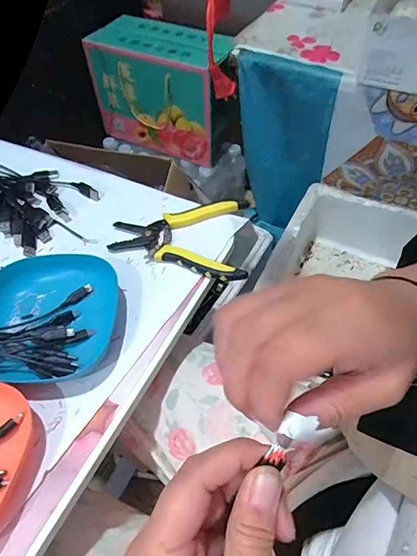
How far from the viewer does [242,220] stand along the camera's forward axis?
49.1 cm

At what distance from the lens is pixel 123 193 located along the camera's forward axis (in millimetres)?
530

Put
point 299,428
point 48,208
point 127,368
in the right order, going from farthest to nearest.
1. point 48,208
2. point 127,368
3. point 299,428

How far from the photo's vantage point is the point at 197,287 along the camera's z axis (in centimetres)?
43.7

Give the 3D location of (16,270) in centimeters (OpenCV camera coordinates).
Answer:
(-19.8, -0.8, 42.1)

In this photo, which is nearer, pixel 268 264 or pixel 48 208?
pixel 48 208

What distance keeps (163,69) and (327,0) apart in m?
0.35

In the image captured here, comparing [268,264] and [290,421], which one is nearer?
[290,421]

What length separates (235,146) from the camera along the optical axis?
1.05 meters

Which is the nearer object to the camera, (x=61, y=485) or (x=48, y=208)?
(x=61, y=485)

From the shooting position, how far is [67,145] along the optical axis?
83.5 cm

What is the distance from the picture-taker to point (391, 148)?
27.50 inches

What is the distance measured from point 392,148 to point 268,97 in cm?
23.4

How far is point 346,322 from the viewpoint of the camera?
0.573 feet

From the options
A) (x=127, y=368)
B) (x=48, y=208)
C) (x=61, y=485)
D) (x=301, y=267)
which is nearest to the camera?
(x=61, y=485)

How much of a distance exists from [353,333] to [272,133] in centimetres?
70.2

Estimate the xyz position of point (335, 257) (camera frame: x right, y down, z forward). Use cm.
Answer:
(28.7, -4.5, 92.0)

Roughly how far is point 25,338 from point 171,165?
422 millimetres

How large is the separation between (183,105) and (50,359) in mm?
710

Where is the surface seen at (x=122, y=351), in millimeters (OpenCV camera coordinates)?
(-83, 71, 392)

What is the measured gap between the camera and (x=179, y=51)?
0.86 meters

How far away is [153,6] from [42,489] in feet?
3.57

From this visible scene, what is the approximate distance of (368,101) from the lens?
64.6cm
